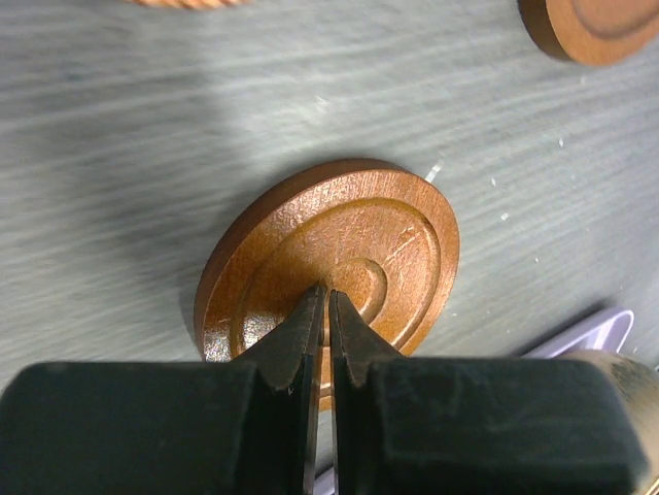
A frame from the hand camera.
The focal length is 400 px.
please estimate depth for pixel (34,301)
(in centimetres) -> Close to 10.6 cm.
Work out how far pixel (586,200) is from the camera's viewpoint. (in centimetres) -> Roughly 22.4 cm.
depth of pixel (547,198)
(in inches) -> 8.0 in from the camera.
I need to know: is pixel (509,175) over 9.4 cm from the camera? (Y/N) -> Y
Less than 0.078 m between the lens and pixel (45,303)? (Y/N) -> N
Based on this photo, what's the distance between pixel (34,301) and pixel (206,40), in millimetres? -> Best guess: 81 mm.
